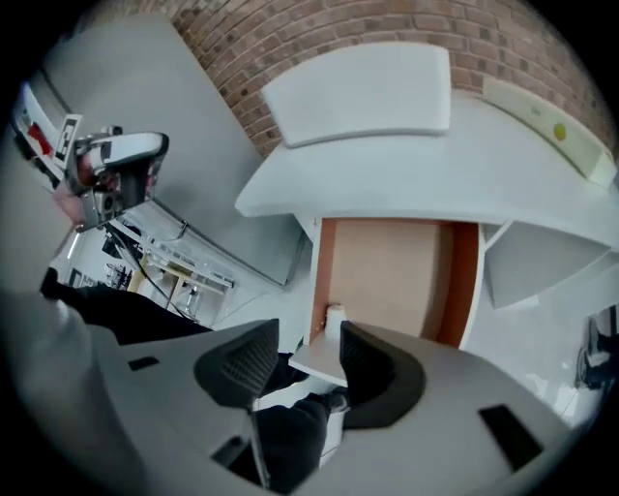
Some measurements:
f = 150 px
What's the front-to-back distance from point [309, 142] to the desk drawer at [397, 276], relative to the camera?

13.4cm

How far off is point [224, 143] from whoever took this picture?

45.8cm

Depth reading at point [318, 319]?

29.9cm

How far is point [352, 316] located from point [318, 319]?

8.4cm

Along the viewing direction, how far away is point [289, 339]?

78.7cm

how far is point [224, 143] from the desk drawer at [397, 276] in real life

73.9cm

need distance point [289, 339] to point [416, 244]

83.5cm

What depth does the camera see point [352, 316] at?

31.9cm

